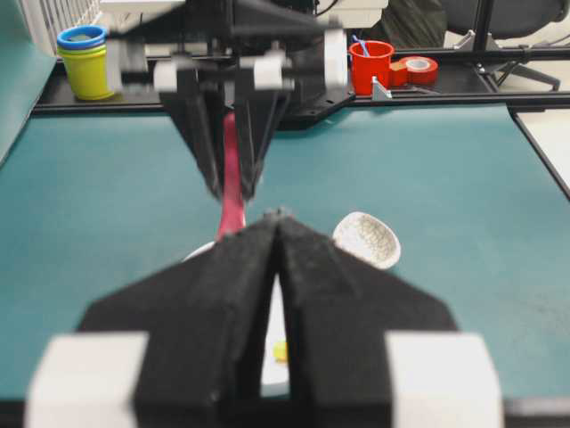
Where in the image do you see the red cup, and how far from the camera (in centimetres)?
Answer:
(370, 68), 85.2 centimetres
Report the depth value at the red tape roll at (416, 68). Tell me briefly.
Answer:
About 90.0 centimetres.
